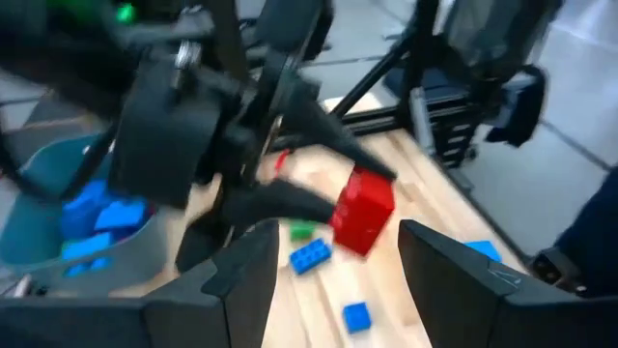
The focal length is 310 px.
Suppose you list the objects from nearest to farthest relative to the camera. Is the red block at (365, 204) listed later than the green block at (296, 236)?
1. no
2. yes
1
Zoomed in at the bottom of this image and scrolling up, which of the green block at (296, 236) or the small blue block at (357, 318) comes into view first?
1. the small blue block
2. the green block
1
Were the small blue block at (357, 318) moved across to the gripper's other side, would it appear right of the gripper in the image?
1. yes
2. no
2
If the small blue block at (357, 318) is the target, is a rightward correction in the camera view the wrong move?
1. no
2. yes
1
